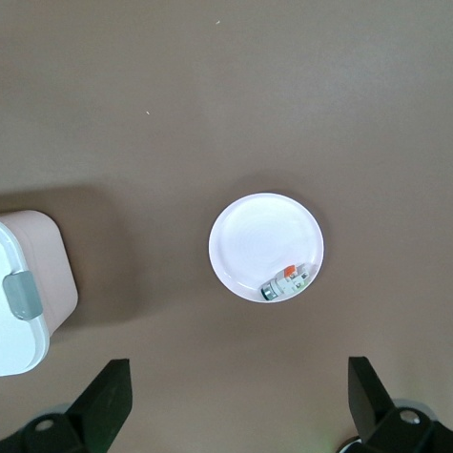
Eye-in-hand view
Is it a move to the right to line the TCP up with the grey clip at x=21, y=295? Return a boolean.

False

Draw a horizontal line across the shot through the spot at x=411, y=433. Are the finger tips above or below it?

Above.

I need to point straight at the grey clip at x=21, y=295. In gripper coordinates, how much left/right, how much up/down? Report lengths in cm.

Left: 30.8 cm, down: 6.3 cm.

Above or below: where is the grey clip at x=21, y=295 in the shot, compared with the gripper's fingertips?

Above.

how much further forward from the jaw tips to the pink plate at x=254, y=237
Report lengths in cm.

~44.1 cm.

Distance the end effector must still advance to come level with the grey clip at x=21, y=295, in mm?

~319 mm.

